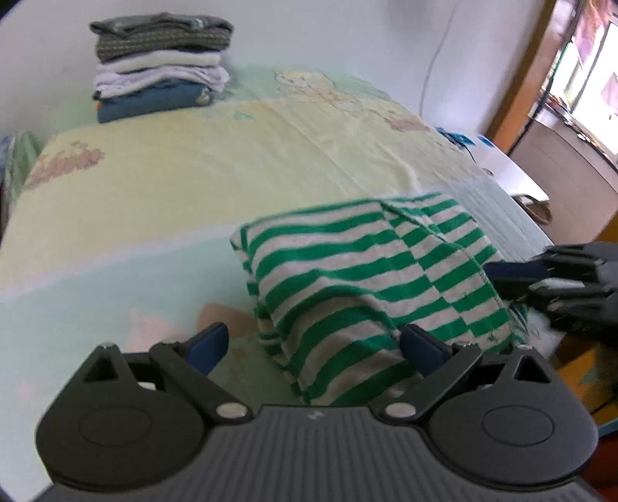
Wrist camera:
1. Report the depth difference of the spot at pixel column 259, row 48 with respect to the spot at pixel column 236, row 258. Answer in cm. Leave out the unit.
33.3
2. Which object lies further away from the lens, the spot at pixel column 319, row 42 or the spot at pixel column 338, row 141?
spot at pixel column 319, row 42
3. how far is it the spot at pixel column 115, row 110 to the spot at pixel column 319, row 268
Answer in cm. Leave out the unit.
43.5
4. Okay, the spot at pixel column 319, row 268 versus the spot at pixel column 115, row 110: which one's closer to the camera?
spot at pixel column 319, row 268
5. Tell me the distance from the viewpoint to the spot at pixel column 409, row 65. Answer in cm. Leave out the unit.
77.6
